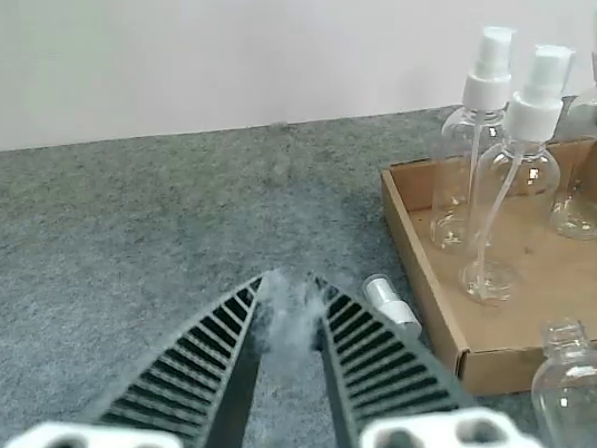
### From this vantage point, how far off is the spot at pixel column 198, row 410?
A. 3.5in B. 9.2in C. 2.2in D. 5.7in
A. 3.5in

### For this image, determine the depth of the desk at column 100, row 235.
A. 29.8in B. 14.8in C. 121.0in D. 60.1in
B. 14.8in

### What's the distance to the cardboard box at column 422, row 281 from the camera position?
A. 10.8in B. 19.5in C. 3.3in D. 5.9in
A. 10.8in

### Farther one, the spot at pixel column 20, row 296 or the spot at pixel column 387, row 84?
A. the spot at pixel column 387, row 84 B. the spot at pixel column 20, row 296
A. the spot at pixel column 387, row 84

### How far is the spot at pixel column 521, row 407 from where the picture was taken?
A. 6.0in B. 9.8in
B. 9.8in

